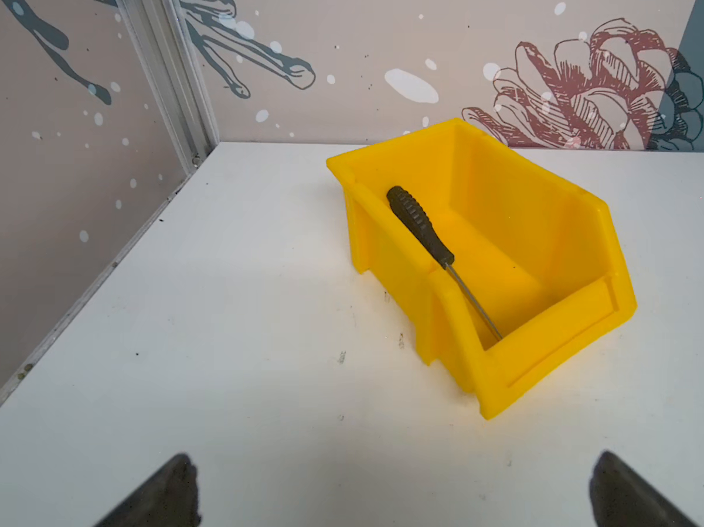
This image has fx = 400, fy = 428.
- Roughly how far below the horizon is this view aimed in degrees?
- 43°
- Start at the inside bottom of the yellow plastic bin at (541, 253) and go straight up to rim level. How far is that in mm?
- 76 mm
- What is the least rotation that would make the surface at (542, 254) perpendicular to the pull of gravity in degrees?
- 88°
